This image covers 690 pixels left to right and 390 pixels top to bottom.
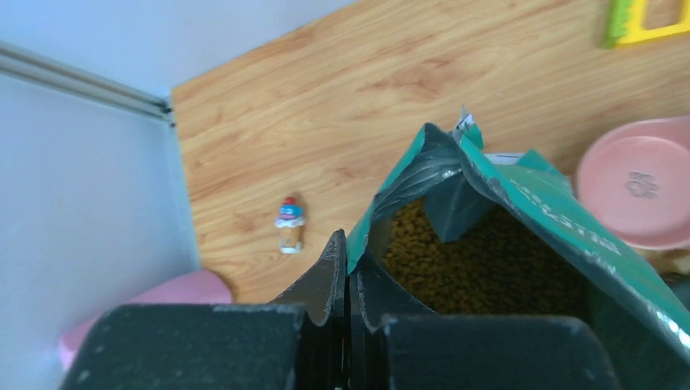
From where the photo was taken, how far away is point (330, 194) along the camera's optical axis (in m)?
0.510

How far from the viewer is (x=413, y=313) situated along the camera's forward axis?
73 mm

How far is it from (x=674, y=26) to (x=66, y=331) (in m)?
0.777

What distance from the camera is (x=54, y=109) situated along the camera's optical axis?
490mm

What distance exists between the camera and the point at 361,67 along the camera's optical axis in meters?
0.501

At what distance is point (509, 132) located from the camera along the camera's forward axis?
0.432 m

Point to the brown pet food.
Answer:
(488,268)

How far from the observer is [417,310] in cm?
7.4

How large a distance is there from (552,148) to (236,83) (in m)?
0.474

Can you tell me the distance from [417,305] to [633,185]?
40.6 cm

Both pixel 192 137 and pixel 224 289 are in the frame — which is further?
pixel 192 137

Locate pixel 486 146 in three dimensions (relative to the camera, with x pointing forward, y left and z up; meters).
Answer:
(0.440, -0.170, 0.065)

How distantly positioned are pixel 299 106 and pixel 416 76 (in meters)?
0.179

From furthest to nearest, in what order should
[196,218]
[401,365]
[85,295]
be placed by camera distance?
1. [196,218]
2. [85,295]
3. [401,365]

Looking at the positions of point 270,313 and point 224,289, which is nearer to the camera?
point 270,313

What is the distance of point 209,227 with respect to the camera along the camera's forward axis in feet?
1.907

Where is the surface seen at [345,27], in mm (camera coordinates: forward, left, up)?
(511, 9, 251)

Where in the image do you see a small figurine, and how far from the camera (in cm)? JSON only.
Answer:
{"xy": [289, 223], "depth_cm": 49.4}

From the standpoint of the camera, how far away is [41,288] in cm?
42.0
